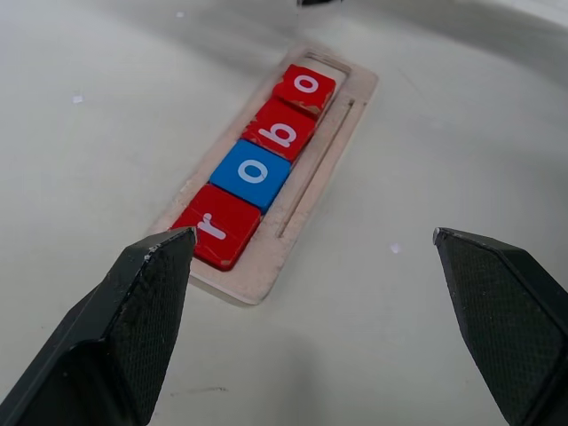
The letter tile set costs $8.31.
Distance of the letter blocks at <250, 173> from the lens in cm? Digits only. 17.3
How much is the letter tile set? $8.31
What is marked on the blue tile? A white letter "o"
Tell me if the surface at <157, 340> is nearer to the camera than 3 centimetres. no
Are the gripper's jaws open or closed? Open
Nearer to camera: the surface at <265, 105>, or the surface at <145, 342>? surface at <145, 342>
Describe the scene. A light wooden tray lies on a pale, slightly marked surface, holding a row of four tiles, three red and one blue, that spell "robo". Two dark gripper fingers reach in from the lower left and right. Part of a dark object shows at the top edge.
Depth ordering question: the surface at <131, 327> in front of the surface at <130, 108> relative to the camera? yes
